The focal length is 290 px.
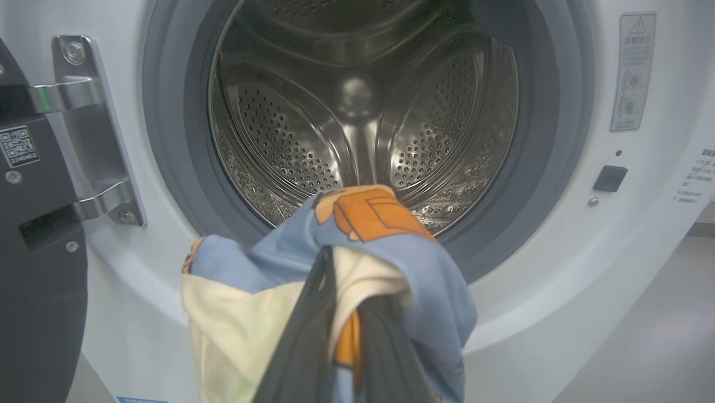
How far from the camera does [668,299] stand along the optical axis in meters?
0.76

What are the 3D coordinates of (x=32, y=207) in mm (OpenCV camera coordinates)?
(-190, 3, 158)

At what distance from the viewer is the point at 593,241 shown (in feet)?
0.87

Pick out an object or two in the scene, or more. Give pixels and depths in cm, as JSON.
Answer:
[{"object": "door", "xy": [29, 288], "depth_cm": 15.9}, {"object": "metal hinge", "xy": [87, 129], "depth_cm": 19.2}, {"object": "grey seal", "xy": [175, 171], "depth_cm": 22.0}, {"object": "steel drum", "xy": [358, 112], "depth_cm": 54.5}]

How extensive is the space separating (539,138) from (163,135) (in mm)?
288

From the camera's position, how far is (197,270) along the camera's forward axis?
11.1 cm

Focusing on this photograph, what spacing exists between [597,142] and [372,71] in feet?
1.24

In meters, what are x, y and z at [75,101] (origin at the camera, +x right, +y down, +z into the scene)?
(-0.178, -0.063, 0.177)

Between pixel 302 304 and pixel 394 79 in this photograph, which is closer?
pixel 302 304

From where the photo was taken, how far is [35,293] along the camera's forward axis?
6.43 inches

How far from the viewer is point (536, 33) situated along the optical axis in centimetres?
20.0

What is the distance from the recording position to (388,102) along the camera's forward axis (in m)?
0.54

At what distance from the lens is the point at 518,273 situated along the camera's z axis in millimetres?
285

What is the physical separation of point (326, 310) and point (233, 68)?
0.52m

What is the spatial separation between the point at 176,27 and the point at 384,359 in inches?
8.57

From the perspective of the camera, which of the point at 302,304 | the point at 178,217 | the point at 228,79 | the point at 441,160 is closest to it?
the point at 302,304

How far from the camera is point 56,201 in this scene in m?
0.17
